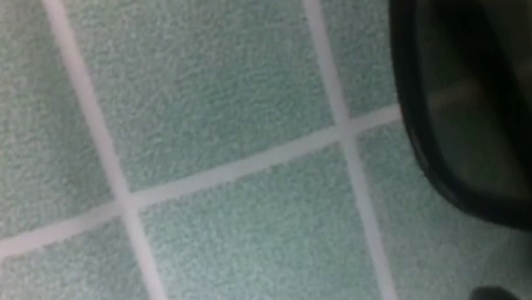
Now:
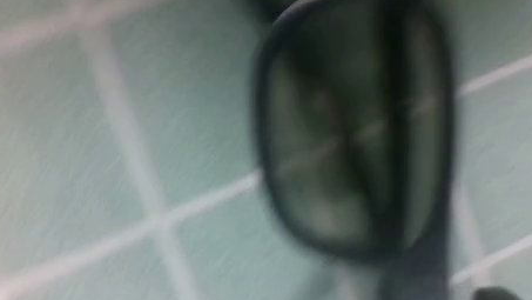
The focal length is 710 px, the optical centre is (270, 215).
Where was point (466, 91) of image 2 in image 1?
out of view
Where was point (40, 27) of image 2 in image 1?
out of view
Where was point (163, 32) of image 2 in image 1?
out of view
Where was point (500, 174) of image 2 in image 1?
out of view
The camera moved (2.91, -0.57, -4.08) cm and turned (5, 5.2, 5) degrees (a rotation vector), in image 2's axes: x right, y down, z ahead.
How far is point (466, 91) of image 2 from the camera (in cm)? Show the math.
Match in image 1: out of view, so can't triangulate
Estimated depth ≈ 19.4 cm
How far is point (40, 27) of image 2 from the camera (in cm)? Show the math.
Match in image 1: out of view, so can't triangulate
Estimated depth ≈ 15.6 cm
